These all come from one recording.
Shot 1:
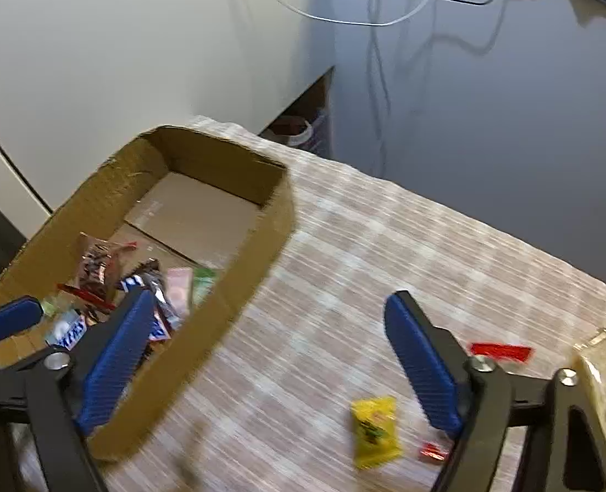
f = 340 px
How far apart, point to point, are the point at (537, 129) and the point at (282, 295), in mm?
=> 595
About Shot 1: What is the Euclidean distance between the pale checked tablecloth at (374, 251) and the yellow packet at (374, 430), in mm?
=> 139
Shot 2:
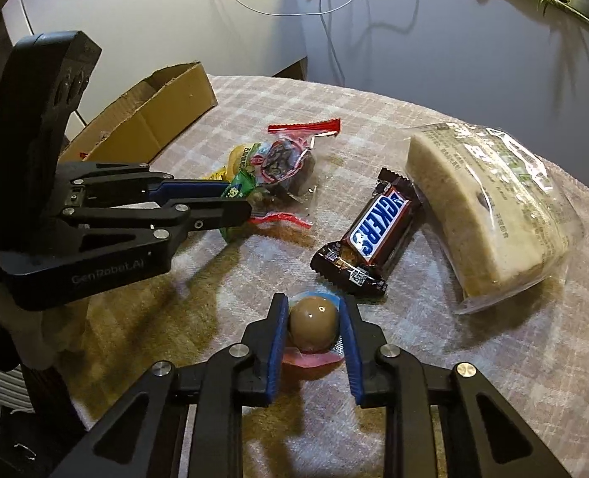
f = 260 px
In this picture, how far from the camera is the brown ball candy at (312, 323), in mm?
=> 112
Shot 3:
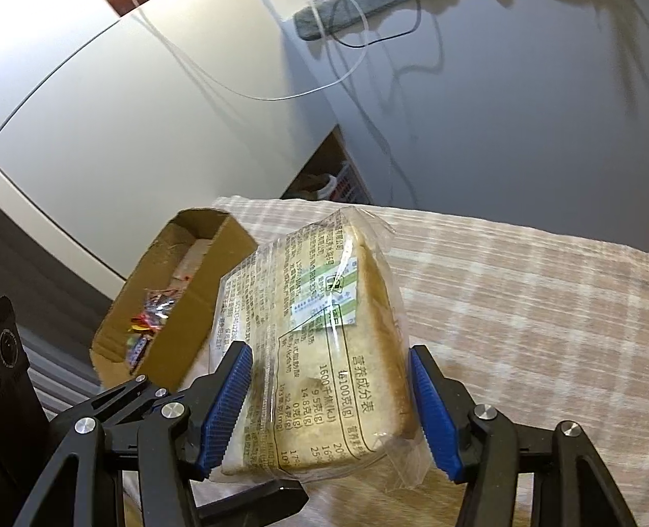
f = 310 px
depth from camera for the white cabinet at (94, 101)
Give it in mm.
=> 349
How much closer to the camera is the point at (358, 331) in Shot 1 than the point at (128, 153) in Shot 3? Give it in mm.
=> 185
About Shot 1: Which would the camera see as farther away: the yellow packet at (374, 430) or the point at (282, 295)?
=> point at (282, 295)
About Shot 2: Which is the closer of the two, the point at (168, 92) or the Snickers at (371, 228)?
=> Snickers at (371, 228)
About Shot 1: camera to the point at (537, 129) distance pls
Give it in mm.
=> 514
